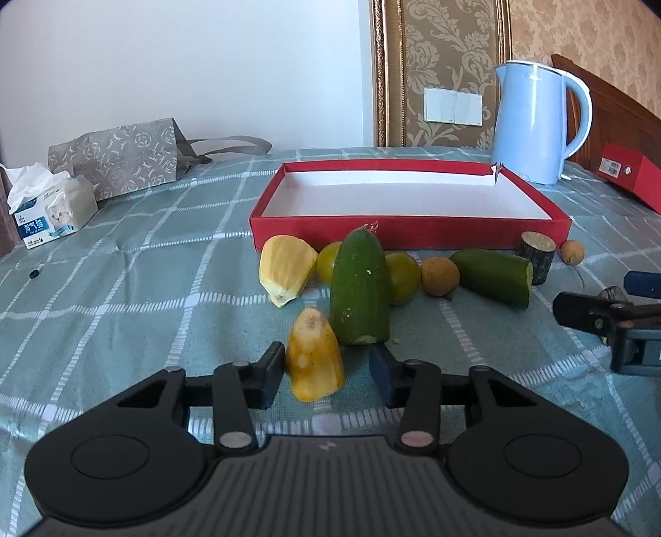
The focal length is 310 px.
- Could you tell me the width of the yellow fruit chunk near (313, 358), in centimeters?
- Looks like 2.5 centimeters.
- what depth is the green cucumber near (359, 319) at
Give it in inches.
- Approximately 6.1 inches.
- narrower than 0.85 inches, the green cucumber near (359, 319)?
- Nope
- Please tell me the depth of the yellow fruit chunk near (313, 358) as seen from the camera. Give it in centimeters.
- 12.7 centimeters, roughly.
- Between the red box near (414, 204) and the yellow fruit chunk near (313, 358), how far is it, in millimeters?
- My estimate is 270 millimeters.
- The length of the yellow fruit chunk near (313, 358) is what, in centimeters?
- My estimate is 3.9 centimeters.
